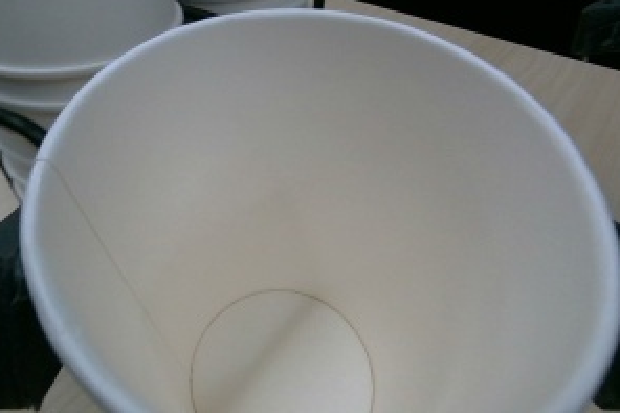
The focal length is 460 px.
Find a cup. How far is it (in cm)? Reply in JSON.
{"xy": [313, 202], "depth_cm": 11.8}
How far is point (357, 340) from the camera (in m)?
0.131
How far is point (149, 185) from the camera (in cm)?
9.5
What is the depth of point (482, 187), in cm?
8.3
